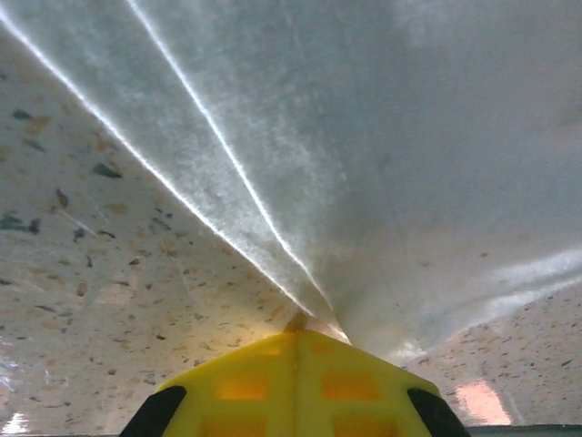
**Guess how far the t-shirt at 382,164 is from the lens. Use cm. Number only.**
5.8

**i need the depth for the spot at 395,381
Use cm. Number only.**
6.4

**Can you measure the t-shirt at 382,164 to the spot at 448,283? Use cm. Number only.**
4.4

**What distance separates the spot at 115,409 from the camera? Use cm. Number only.**
10.1

**Can you tell how far the spot at 402,182 is from the camera? Use cm. Number only.**
6.2

**camera to the spot at 406,173 distance pls
Use cm. Number only.**
6.1

**How far is it from the spot at 115,409 over to the spot at 370,188? Use cm. Number only.**
9.7

